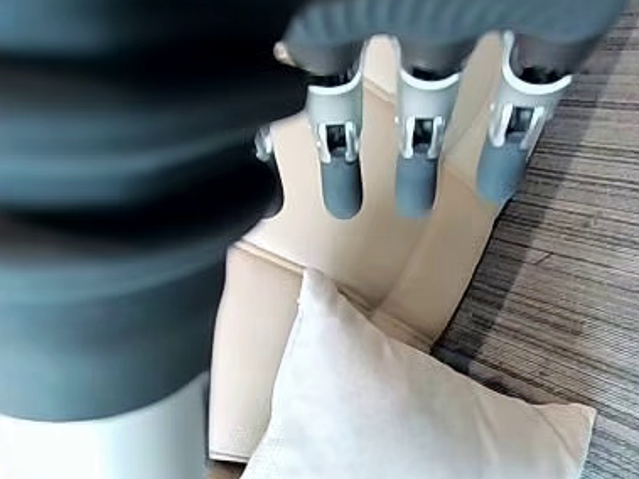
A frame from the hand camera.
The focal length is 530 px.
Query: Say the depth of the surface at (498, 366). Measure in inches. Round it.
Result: It's about 25 in away.
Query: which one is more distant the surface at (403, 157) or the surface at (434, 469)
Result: The surface at (434, 469) is the more distant one.
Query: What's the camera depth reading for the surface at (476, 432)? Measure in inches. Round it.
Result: Around 18 in.
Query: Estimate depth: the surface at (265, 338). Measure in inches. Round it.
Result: The depth is 17 in.
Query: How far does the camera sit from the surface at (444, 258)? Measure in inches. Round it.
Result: Maybe 25 in.
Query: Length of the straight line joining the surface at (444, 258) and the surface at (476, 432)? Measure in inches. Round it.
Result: roughly 9 in
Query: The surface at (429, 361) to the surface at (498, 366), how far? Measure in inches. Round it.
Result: 8 in
